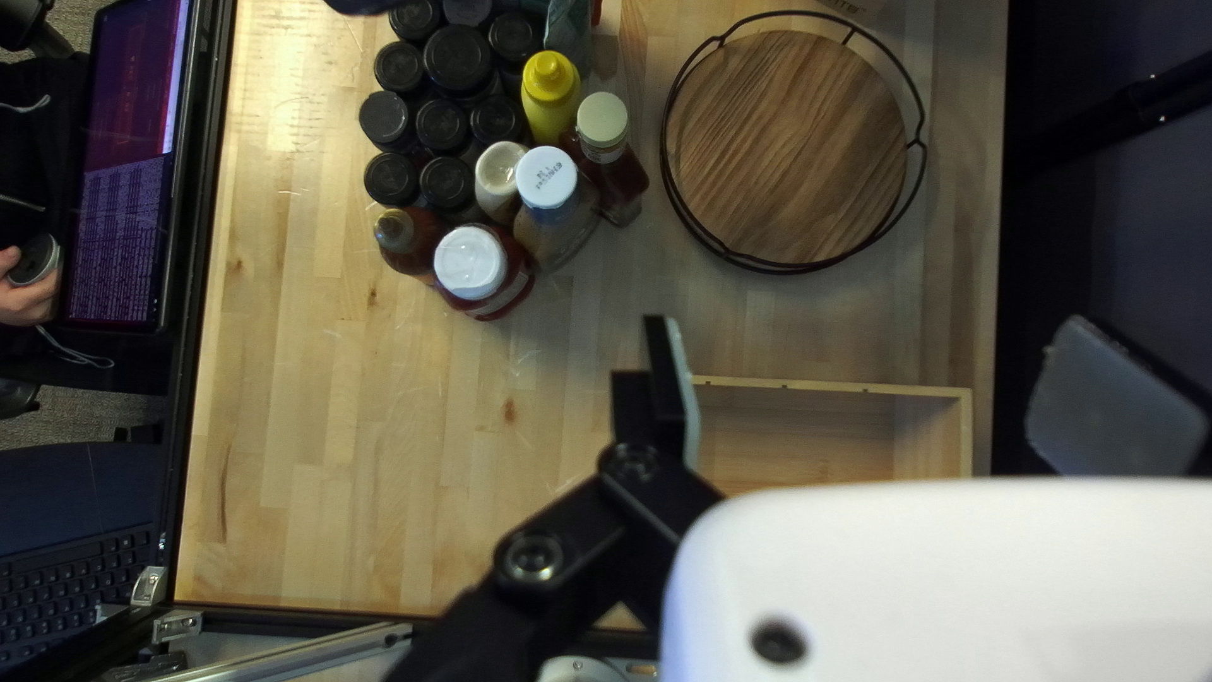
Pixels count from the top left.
<question>What's the camera's distance to the white lid located at (469, 256)? No need to be exact.</question>
<answer>19 inches</answer>
<question>Can you see whether the yellow bottle or the narrow wooden box is farther from the camera?</question>
<answer>the narrow wooden box</answer>
<question>the white lid located at (469, 256) broader than 0.87 inches
Yes or no?</question>
<answer>yes</answer>
